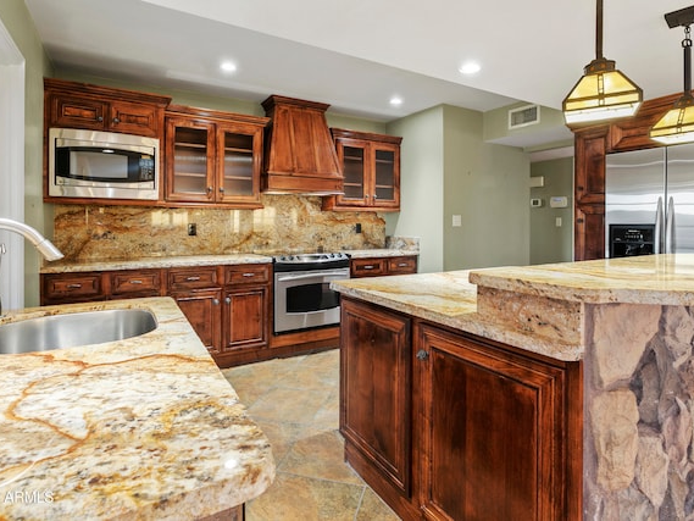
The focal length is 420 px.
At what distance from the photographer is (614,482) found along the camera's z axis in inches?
45.2

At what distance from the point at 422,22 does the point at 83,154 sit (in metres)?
2.70

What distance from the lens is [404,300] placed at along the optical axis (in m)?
1.70

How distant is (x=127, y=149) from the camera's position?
136 inches

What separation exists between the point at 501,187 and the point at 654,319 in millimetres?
4012

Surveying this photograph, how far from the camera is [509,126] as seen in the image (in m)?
4.44

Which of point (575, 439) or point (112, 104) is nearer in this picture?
point (575, 439)

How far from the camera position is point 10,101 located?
7.70ft

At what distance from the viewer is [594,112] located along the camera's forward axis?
1816 mm

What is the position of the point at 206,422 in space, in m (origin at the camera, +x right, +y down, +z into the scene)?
(-0.23, 0.27, 0.71)

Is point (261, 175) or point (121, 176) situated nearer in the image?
point (121, 176)

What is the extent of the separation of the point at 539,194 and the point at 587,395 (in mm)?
6692

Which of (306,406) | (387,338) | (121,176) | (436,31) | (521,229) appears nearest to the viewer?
(387,338)

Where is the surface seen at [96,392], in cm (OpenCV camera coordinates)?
(-50, 26, 85)

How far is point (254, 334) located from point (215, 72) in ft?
7.57

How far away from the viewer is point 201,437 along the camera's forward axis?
2.15 feet

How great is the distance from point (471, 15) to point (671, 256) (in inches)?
64.6

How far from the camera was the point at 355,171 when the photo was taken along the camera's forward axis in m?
4.76

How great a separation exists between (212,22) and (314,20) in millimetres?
885

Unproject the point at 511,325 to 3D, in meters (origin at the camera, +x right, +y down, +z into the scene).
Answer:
(0.50, 0.20, 1.28)

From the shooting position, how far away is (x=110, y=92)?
133 inches

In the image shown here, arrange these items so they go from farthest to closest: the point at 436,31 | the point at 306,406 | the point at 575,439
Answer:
the point at 306,406, the point at 436,31, the point at 575,439

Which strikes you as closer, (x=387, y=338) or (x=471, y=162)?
(x=387, y=338)
